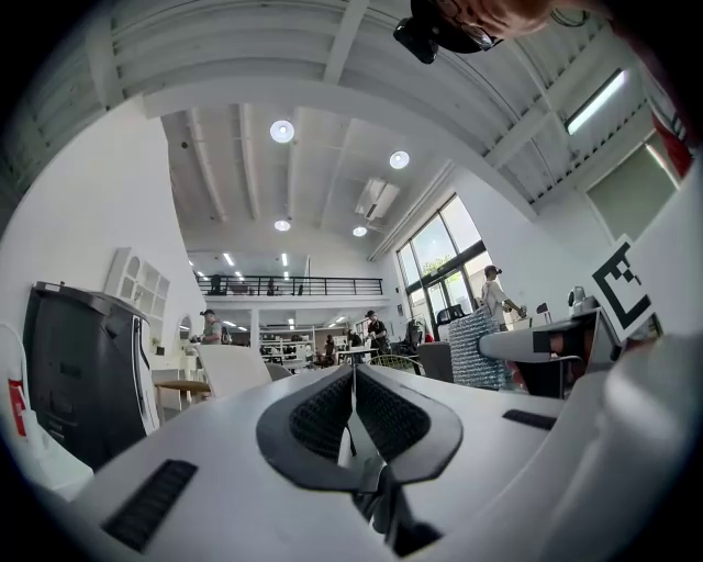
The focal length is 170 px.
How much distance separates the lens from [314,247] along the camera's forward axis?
5.472 metres

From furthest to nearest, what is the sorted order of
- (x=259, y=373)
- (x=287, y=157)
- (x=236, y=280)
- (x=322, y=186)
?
1. (x=236, y=280)
2. (x=322, y=186)
3. (x=287, y=157)
4. (x=259, y=373)

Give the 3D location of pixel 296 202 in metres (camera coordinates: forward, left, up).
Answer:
(4.453, 1.643, 2.379)

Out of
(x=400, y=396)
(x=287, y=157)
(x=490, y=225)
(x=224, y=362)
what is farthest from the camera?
(x=287, y=157)

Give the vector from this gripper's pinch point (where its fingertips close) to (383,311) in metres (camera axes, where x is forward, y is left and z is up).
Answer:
(6.033, -1.199, -1.008)

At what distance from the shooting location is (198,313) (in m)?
2.771

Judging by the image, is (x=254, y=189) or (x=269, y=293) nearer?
(x=254, y=189)

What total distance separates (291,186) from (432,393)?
4.828 m

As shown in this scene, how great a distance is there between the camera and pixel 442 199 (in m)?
3.510

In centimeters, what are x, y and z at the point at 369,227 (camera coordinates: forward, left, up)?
(528.9, -58.3, 183.6)

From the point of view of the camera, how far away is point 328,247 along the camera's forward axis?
5.674 metres

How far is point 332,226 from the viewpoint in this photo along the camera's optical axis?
5470 mm

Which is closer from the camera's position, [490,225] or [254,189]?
[490,225]

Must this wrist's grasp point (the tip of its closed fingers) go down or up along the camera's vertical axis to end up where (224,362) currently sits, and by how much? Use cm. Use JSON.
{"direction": "down", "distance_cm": 27.7}

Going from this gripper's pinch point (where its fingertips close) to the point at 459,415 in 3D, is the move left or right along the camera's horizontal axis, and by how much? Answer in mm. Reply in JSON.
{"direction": "right", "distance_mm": 34}

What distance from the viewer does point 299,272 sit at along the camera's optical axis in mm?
5944

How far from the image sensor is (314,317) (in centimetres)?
582.2

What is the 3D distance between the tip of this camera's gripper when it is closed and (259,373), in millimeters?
907

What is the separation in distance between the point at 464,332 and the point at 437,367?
67.5 centimetres

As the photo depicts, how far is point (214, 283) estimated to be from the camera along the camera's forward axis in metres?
4.799

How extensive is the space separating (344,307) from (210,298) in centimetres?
465.5

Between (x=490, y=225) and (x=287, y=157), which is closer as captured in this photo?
(x=490, y=225)

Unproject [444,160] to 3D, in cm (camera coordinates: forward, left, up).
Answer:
(297.2, -209.6, 279.0)

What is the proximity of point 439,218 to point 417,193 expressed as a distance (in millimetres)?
887

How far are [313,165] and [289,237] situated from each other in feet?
8.019

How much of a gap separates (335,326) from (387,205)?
4.444 m

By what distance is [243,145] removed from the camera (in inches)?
102.57
